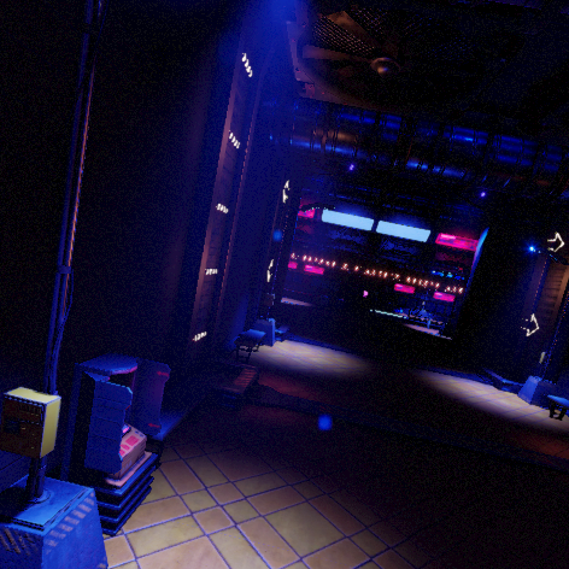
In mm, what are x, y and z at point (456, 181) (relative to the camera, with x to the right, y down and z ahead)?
(5754, -3398, 13009)

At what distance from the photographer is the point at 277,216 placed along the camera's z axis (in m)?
19.2

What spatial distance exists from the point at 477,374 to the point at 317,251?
33.6 m

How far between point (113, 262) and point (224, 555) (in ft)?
14.3

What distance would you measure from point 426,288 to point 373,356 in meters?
33.6

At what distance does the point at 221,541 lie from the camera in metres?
4.68

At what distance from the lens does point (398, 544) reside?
5.21 meters

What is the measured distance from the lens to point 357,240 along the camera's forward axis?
35832 mm

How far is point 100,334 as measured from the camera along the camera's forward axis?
19.7 feet

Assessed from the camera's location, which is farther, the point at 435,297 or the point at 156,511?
the point at 435,297

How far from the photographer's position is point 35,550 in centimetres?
312

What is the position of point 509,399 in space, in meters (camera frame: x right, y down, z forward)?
(9.09, 4.66, 14.92)

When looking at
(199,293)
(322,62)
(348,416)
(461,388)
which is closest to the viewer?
(199,293)

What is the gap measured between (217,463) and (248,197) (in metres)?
9.34

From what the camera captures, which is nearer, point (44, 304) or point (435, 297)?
point (44, 304)

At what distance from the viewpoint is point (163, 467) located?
239 inches

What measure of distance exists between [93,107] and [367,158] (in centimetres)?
938

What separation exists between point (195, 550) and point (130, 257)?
442 centimetres

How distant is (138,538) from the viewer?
4.51 meters

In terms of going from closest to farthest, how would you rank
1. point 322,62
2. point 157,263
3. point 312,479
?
point 312,479
point 157,263
point 322,62

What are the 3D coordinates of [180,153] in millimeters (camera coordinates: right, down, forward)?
(-1962, -2447, 7624)

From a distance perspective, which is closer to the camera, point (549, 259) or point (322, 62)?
point (322, 62)

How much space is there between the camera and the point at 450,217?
33227mm
